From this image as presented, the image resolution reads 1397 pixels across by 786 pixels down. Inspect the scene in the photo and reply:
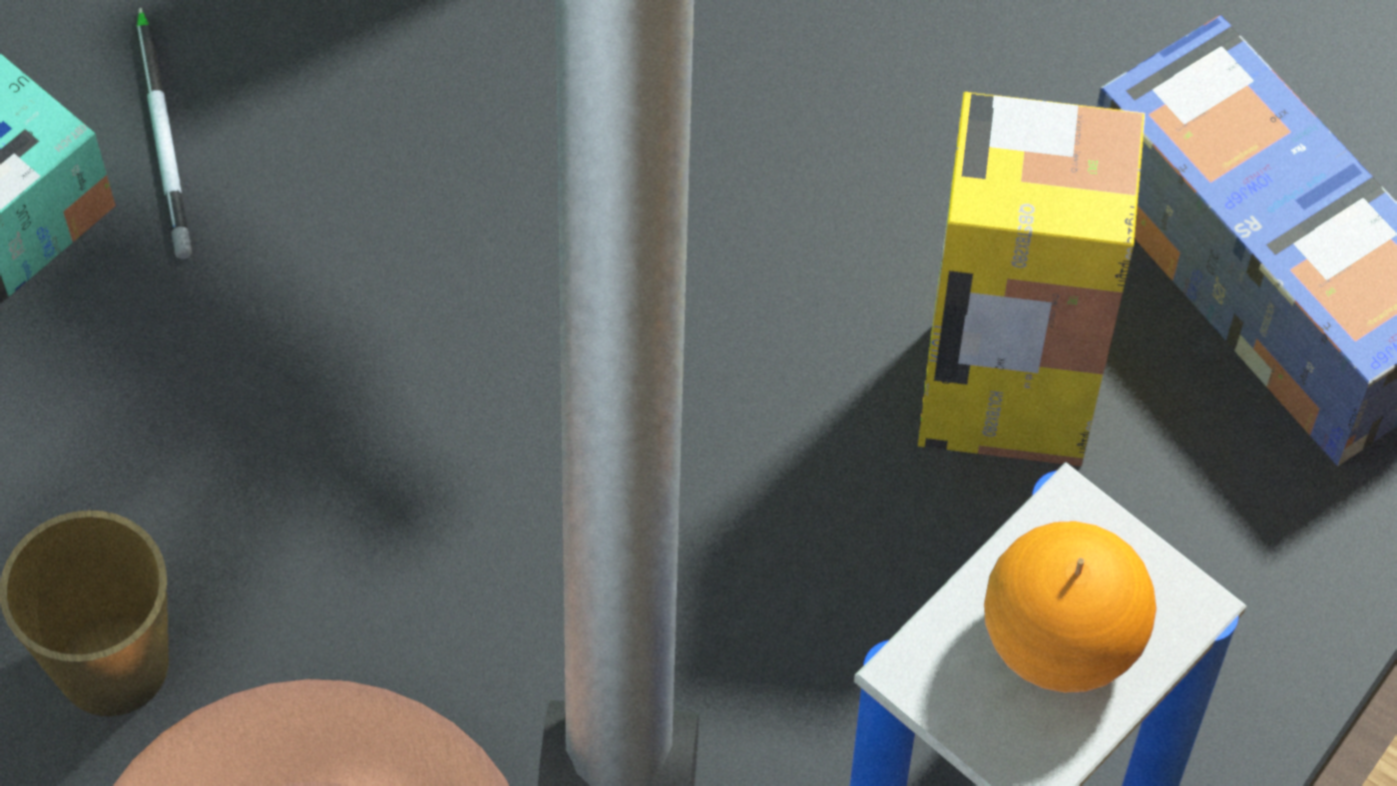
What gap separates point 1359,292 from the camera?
4.859ft

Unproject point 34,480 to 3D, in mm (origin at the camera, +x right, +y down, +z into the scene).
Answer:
(-303, 40, 1524)

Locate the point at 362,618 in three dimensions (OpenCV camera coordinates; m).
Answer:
(-0.150, 0.101, 1.492)

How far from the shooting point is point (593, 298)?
1.071 metres

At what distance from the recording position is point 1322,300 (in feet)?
4.852

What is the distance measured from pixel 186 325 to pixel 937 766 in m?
0.409

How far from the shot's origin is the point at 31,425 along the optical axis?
1538 mm

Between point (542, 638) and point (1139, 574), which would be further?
point (542, 638)

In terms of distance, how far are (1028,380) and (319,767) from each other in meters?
0.352

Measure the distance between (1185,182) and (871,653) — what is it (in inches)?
13.50

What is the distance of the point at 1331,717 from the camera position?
147.2 centimetres

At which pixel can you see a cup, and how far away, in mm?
[91, 608], 1478 mm

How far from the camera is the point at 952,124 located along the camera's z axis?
5.308 feet

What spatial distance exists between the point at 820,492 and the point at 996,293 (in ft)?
0.535

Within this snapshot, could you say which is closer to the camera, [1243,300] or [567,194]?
[567,194]

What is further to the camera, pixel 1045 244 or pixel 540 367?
pixel 540 367

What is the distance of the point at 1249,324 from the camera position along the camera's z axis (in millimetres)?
1530

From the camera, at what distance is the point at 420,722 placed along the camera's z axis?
145.1cm
